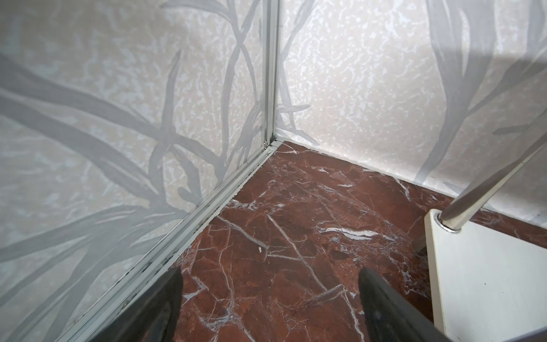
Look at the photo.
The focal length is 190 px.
1. How much more distant from the viewpoint is the spot at pixel column 159, row 256 than the spot at pixel column 55, row 256?
1. 28 inches
2. 13 inches
3. 3 inches
4. 6 inches
3. 3 inches
2. How much more distant from the viewpoint is the spot at pixel column 417, row 28 than the spot at pixel column 438, row 281?
1. 7 inches
2. 5 inches
2. 5 inches
3. Find the distance between the spot at pixel column 435, row 189 and the camera.
1. 12 inches
2. 24 inches
3. 17 inches
4. 8 inches
3. 17 inches
4. Checking: how far is the spot at pixel column 358, row 122 from my camera right now?
1. 12 inches
2. 25 inches
3. 18 inches
3. 18 inches
5. The spot at pixel column 159, row 256 from the spot at pixel column 358, row 122, distance?
1. 18 inches
2. 10 inches
1. 18 inches
6. distance camera the spot at pixel column 429, row 140
1. 16 inches
2. 8 inches
3. 30 inches
1. 16 inches
7. Find the distance between the spot at pixel column 417, row 28 and the spot at pixel column 55, row 256.
1. 16 inches
2. 11 inches
3. 8 inches
4. 24 inches
4. 24 inches
